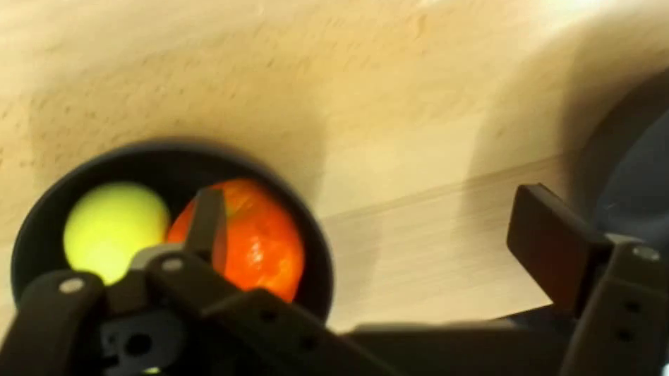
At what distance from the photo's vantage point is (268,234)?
269 mm

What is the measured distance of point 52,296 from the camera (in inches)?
3.74

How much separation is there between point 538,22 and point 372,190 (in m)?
0.14

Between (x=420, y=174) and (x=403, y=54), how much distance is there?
3.09 inches

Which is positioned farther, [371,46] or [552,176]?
[552,176]

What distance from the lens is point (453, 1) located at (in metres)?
0.29

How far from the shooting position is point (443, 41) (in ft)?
0.98

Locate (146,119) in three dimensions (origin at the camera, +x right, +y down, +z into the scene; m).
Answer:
(-0.109, -0.040, 0.294)

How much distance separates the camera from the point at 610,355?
80 millimetres

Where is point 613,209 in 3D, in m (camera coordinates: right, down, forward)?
(0.188, 0.014, 0.366)

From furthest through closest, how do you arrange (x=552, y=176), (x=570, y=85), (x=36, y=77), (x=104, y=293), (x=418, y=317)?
(x=418, y=317)
(x=552, y=176)
(x=570, y=85)
(x=36, y=77)
(x=104, y=293)

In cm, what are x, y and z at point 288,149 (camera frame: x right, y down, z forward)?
(-2.9, -2.4, 31.5)

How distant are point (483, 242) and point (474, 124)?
89 millimetres

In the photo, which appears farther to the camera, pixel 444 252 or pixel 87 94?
pixel 444 252

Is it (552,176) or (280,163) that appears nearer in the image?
(280,163)

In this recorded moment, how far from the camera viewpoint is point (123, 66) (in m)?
0.28

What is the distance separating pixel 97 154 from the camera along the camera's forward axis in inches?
11.76

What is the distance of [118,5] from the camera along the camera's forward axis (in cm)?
26.6

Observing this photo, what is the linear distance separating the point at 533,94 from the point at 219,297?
0.911 feet

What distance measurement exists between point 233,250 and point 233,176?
0.06 m

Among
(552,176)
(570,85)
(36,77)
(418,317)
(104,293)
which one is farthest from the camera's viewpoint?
(418,317)

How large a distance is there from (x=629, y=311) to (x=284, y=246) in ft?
0.65

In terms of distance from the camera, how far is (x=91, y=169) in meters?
0.24
